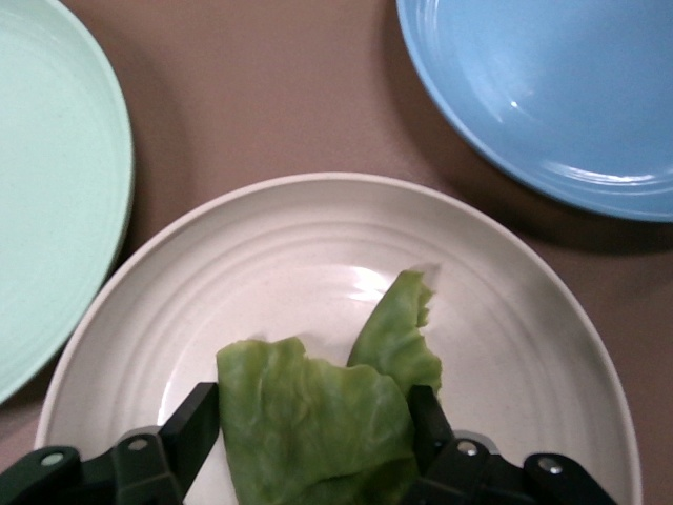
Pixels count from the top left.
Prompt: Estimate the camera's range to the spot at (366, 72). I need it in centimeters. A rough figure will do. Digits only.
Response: 18

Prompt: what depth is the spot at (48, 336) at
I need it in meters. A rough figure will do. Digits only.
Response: 0.15

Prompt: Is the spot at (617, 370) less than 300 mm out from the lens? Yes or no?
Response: yes

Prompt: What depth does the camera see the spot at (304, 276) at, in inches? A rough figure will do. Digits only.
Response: 6

